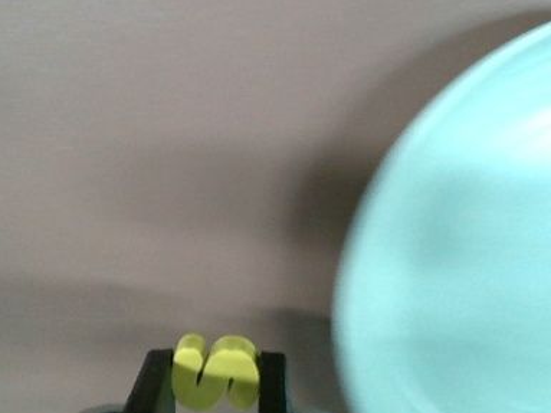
### what depth is the point at (328, 199) at
(Unit: mm)
About 199 millimetres.

### the depth at the point at (361, 331)? (Unit: mm)
That's 193 millimetres.

### Estimate the distance between the camera and the point at (369, 215). (Unit: mm)
Approximately 174 millimetres.

### Say the depth of the point at (364, 323). (Unit: mm)
194 millimetres or so.

